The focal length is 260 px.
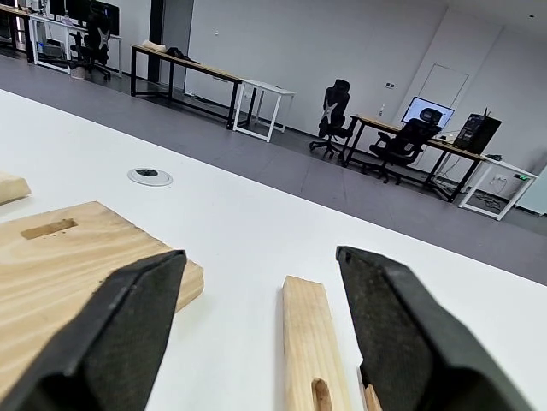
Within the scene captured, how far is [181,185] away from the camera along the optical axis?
340 millimetres

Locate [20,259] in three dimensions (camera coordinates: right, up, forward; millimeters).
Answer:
(-152, -19, 157)

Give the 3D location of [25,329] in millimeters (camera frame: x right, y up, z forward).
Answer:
(-121, -50, 126)

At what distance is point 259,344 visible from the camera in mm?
174

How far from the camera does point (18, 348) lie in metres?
0.119

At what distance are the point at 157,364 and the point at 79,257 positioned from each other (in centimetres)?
13.4

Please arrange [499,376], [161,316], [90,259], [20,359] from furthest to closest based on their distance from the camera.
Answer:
[90,259], [20,359], [161,316], [499,376]

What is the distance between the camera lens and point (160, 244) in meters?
0.204

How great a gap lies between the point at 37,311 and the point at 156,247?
3.12 inches

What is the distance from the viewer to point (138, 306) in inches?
2.58

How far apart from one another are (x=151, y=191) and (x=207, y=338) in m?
0.208

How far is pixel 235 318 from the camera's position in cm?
18.7

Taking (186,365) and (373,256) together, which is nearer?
(373,256)

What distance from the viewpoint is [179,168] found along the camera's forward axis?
1.246 feet

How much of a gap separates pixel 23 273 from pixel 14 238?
36 millimetres

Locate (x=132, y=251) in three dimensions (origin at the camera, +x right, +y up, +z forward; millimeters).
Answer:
(-100, -17, 188)

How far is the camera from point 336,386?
14.5 cm

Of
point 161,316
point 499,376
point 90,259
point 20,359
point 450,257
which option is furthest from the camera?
point 450,257

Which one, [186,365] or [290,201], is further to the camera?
[290,201]

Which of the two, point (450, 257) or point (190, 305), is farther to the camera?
point (450, 257)

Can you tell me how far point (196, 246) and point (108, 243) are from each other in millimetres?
72

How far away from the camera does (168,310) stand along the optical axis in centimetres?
8.5

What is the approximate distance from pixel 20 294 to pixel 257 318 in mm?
140
